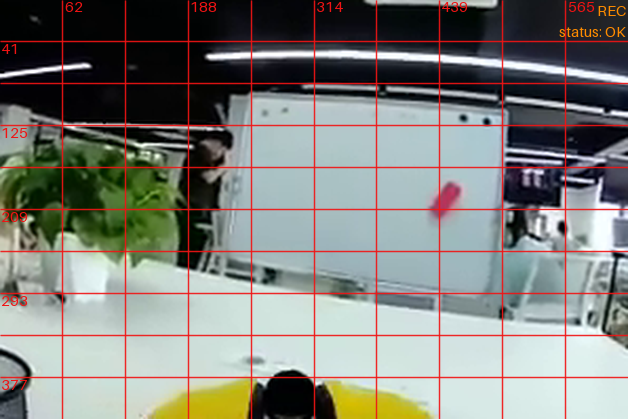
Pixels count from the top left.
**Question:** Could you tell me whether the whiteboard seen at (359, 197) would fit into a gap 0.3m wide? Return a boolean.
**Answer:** False

